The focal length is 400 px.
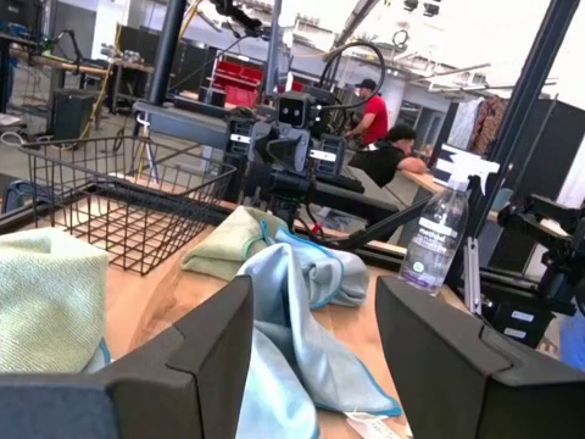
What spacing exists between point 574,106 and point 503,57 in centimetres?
124.4

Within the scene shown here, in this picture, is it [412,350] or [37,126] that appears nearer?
[412,350]

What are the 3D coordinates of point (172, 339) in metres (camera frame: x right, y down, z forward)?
(-0.021, 0.021, 0.068)

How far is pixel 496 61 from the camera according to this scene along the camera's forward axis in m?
4.535

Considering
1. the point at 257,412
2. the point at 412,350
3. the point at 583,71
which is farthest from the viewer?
the point at 583,71

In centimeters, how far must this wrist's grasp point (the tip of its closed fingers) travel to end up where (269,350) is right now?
25.8

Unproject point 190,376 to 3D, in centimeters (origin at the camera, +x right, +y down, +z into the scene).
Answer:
(-1.5, 2.3, 5.7)

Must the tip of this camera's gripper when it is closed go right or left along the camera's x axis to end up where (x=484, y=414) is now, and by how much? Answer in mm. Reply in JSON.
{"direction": "right", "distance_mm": 23}

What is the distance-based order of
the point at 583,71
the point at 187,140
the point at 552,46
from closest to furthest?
the point at 552,46 < the point at 187,140 < the point at 583,71

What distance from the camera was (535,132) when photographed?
11.708 feet

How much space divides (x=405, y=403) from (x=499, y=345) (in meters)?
0.030

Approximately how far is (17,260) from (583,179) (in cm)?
471.2

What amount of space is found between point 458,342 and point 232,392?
0.148 ft

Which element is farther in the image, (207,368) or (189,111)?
(189,111)

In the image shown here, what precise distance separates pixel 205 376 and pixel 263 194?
79.4 cm

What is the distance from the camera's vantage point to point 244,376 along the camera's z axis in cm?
9.1

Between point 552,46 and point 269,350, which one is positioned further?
point 552,46

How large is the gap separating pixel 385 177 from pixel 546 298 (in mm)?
2366

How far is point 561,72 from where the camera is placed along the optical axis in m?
3.733

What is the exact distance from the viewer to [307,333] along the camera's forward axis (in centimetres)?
38.5

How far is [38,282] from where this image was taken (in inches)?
11.77

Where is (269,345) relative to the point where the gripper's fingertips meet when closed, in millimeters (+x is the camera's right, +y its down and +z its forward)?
(-27, 93, 242)

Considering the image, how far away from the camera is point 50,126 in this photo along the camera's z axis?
14.189 feet

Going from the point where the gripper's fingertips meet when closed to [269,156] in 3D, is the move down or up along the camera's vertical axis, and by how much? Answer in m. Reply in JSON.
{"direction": "up", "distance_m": 0.114}

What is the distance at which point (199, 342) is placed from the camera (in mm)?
67

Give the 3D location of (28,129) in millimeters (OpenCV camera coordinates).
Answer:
(-2855, -969, 4149)

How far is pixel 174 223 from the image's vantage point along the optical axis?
2.267 feet
